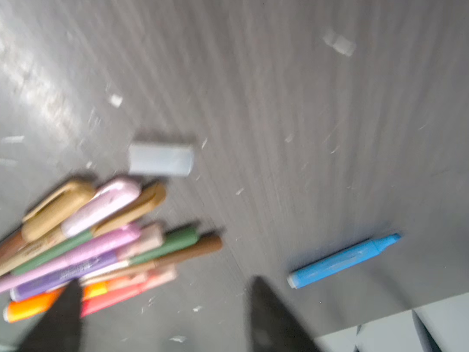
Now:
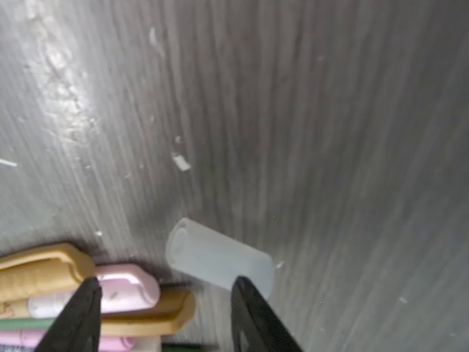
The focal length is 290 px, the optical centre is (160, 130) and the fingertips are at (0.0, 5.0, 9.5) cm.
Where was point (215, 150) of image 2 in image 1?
[129, 86]
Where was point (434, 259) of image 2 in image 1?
[287, 103]
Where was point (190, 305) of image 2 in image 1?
[161, 190]
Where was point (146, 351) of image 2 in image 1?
[151, 238]
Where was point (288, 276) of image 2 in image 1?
[213, 150]
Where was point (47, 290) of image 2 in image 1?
[70, 211]
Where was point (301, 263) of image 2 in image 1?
[216, 138]
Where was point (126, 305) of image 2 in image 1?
[120, 202]
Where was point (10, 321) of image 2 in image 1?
[55, 247]
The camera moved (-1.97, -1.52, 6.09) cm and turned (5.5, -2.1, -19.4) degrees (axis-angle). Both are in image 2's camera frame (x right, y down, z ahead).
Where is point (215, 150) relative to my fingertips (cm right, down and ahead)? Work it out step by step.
Same point in image 1: (129, 86)
Lens distortion: small
Corrected for the turn = (129, 86) rotated by (-5.5, 2.1, 19.4) degrees = (151, 108)
Parallax in x = 151 − 215 = -64 px
Pixels from centre = 151 − 160 = -9 px
Depth = (focal length × move right − pixels from centre × move ahead) ÷ parallax = (290 × (-1.97) − (-9) × 6.09) ÷ (-64) = (-571.3 − (-54.81)) ÷ (-64) = -516.49 ÷ (-64) = 8.1 cm
Right of the camera = (x − centre x) × depth ÷ focal length = (215 − 160) × 8.1 ÷ 290 = 1.5 cm
Down from the camera = (y − centre y) × depth ÷ focal length = (150 − 130) × 8.1 ÷ 290 = 0.6 cm
From the fingertips = (right, down, depth) − fingertips = (1.5, 0.6, 8.1) − (0.0, 5.0, 9.5) = (1.5, -4.4, -1.4) cm
Would closing now pinch that exact spot? no
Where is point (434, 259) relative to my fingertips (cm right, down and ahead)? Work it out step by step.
Same point in image 1: (287, 103)
Lens distortion: small
Corrected for the turn = (287, 103) rotated by (-5.5, 2.1, 19.4) degrees = (297, 177)
Parallax in x = 297 − 434 = -137 px
Pixels from centre = 297 − 160 = 137 px
Depth = (focal length × move right − pixels from centre × move ahead) ÷ parallax = (290 × (-1.97) − 137 × 6.09) ÷ (-137) = (-571.3 − 834.33) ÷ (-137) = -1405.63 ÷ (-137) = 10.3 cm
Right of the camera ≈ 9.8 cm
Down from the camera ≈ 4.3 cm
From the fingertips = (right, down, depth) − fingertips = (9.8, 4.3, 10.3) − (0.0, 5.0, 9.5) = (9.8, -0.7, 0.8) cm
Would closing now pinch that exact spot? no
